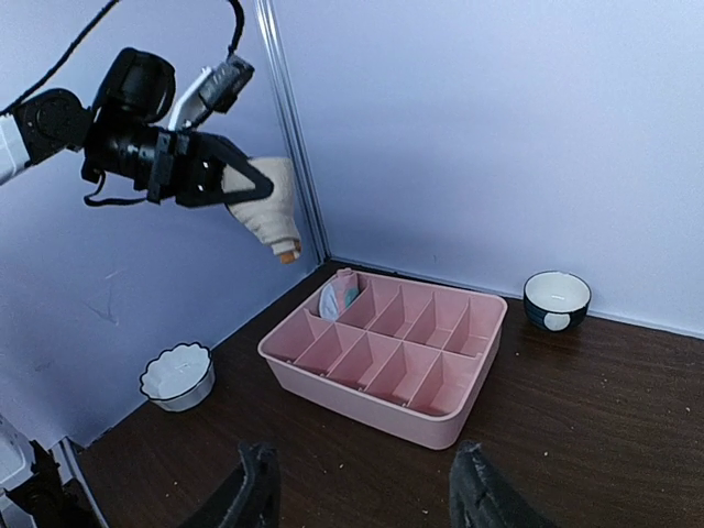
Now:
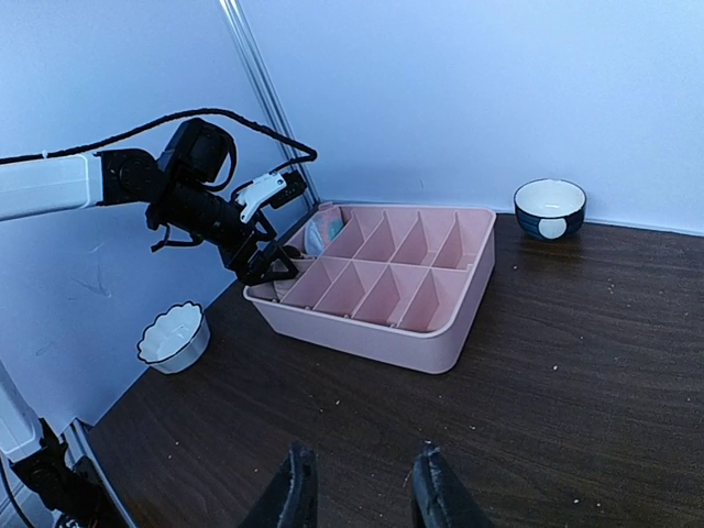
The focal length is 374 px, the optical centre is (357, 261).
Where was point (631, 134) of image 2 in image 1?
[641, 238]
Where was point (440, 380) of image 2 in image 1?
[440, 455]
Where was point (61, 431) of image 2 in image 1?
[48, 448]
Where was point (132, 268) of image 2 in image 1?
[143, 301]
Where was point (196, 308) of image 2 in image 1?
[204, 351]
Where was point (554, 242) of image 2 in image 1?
[556, 333]
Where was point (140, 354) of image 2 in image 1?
[142, 388]
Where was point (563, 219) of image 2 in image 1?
[568, 314]
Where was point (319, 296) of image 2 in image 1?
[331, 363]
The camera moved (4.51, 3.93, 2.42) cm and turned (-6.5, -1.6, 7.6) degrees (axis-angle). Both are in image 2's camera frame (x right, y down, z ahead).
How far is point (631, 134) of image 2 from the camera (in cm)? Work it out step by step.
Same point in image 1: (641, 238)
Lens distortion: too large to triangulate
Depth ~ 42.5 cm
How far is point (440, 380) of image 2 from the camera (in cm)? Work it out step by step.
Same point in image 1: (440, 455)
Lens distortion: too large to triangulate
Depth ~ 40.2 cm
